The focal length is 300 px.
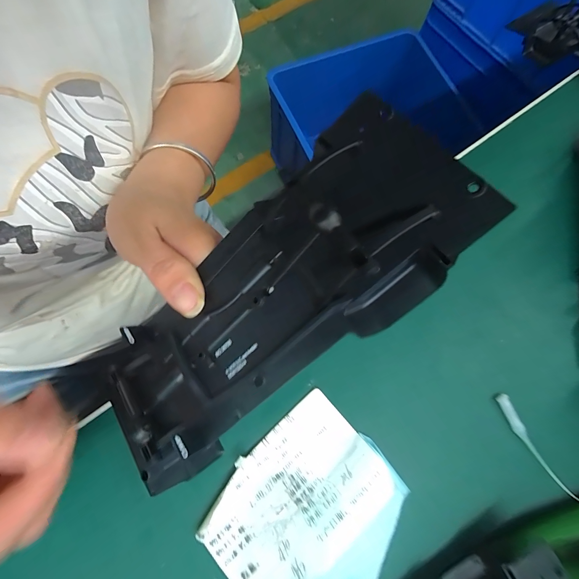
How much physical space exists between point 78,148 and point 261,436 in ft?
0.647

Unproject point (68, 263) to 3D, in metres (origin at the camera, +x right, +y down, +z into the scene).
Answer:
(-0.161, -0.019, 0.218)

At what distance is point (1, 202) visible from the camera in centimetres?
16.2

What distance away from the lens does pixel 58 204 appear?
181 mm

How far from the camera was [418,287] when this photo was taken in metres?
0.110

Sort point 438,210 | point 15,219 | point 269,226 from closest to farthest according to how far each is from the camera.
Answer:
point 438,210 → point 269,226 → point 15,219

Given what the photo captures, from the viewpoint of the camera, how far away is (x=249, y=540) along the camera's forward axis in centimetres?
15.9

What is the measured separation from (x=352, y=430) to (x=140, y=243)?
154mm

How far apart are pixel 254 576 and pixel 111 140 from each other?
10.14 inches

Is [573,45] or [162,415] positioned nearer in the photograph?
[162,415]

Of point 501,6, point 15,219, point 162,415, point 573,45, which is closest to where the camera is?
point 162,415

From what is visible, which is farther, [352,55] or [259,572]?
[352,55]

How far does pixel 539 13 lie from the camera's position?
0.277 metres

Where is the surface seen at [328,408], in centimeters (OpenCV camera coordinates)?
(2.3, 7.1, 17.9)

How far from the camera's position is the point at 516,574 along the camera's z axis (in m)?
0.144

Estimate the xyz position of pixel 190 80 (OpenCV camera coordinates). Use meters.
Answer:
(-0.081, -0.170, 0.243)

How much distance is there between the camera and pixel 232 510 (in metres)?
0.163

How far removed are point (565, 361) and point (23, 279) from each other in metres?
0.367

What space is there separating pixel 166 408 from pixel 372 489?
0.386ft

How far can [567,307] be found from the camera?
206 millimetres

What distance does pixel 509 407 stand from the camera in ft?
0.601

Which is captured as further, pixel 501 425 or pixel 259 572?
pixel 501 425

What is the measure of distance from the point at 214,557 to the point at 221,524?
0.015 m
